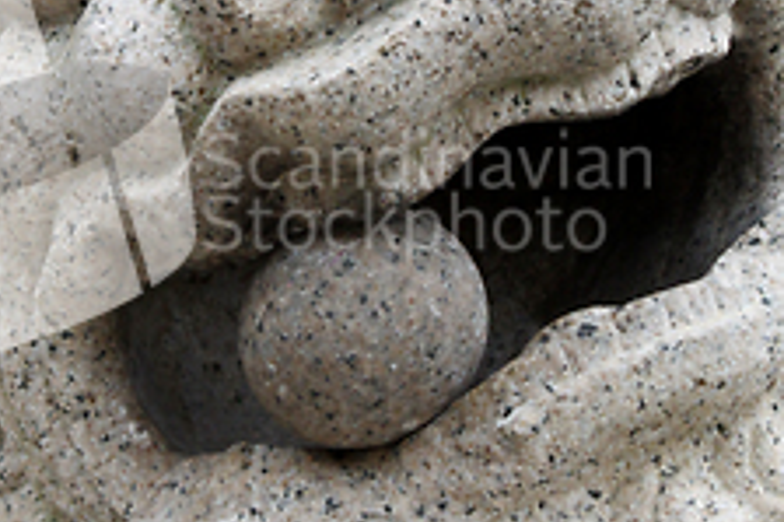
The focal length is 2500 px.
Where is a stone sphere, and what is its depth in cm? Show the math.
Location: (365, 334)
Opposite edges: (250, 387), (477, 278)
Span in pixels = sqrt((477 - 250)**2 + (387 - 278)**2) = 252 px
True span ~ 11.0 cm
Depth = focal length * true span / span in pixels = 2500 * 11.0 / 252 = 109.1 cm
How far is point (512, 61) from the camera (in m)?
1.081
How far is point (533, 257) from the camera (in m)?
1.291
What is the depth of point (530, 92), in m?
1.104
